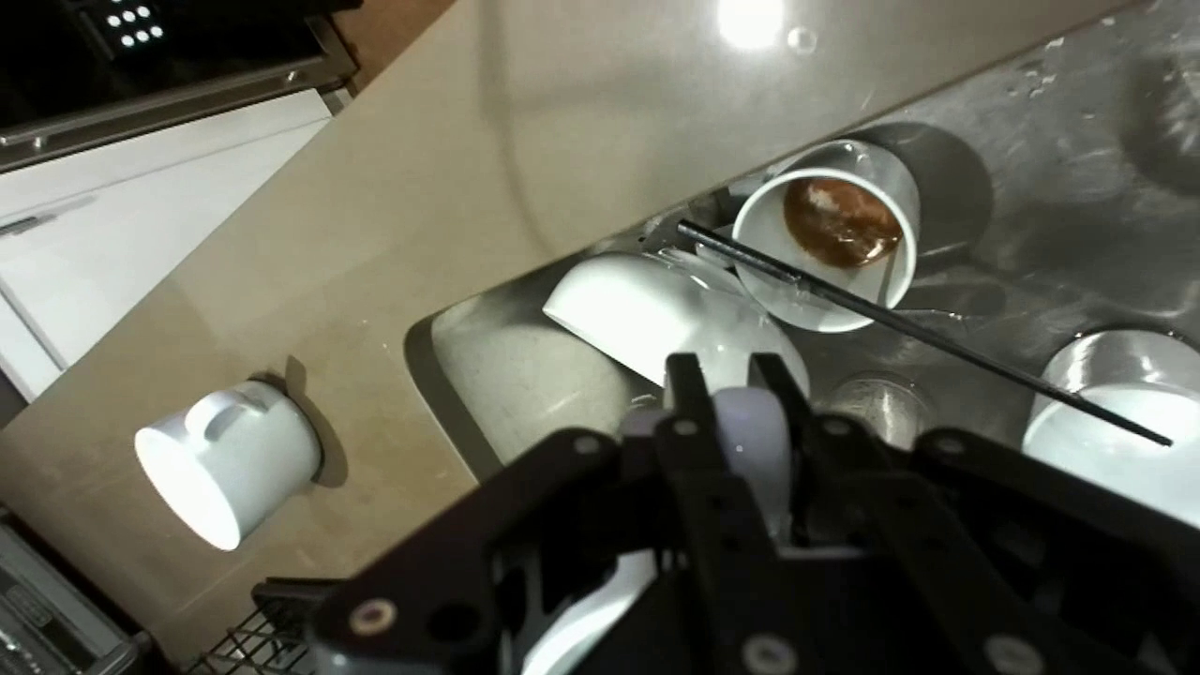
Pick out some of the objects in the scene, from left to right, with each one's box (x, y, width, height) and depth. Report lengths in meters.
- white cup: [134, 381, 188, 169], 0.395 m
- metal sink: [406, 0, 794, 479], 0.337 m
- white bowl: [543, 251, 266, 143], 0.340 m
- white cup: [732, 141, 188, 192], 0.368 m
- white bowl: [1023, 386, 177, 141], 0.310 m

